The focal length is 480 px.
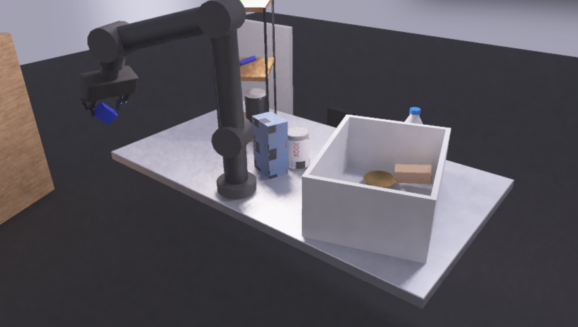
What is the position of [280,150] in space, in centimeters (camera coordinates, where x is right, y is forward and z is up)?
(-2.4, 140.6, 3.8)

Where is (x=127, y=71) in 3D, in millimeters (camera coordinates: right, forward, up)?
(-452, 1338, 258)

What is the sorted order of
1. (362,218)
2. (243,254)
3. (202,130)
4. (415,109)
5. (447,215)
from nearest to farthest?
1. (362,218)
2. (447,215)
3. (415,109)
4. (202,130)
5. (243,254)

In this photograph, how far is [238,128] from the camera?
4.126 feet

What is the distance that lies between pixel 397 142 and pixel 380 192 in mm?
392

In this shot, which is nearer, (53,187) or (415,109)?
(415,109)

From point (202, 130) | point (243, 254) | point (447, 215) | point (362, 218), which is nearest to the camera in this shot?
point (362, 218)

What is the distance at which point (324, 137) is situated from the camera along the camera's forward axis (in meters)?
1.69

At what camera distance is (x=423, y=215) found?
3.365ft

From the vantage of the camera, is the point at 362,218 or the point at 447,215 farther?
the point at 447,215

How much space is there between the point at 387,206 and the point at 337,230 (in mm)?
143

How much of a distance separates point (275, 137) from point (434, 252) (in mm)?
543

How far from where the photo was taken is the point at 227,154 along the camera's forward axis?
1.27m

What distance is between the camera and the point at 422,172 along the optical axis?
130.2cm

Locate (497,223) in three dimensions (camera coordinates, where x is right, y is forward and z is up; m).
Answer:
(1.013, 2.306, -0.290)

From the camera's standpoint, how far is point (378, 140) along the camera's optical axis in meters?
1.41

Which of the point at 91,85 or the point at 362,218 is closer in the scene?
the point at 362,218

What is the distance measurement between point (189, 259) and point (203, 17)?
1.26 meters

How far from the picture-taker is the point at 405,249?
108.0 cm

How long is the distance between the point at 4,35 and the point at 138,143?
3.587 ft

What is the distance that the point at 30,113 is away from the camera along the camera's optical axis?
2405 millimetres

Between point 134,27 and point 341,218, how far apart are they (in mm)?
686

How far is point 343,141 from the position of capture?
1384 mm
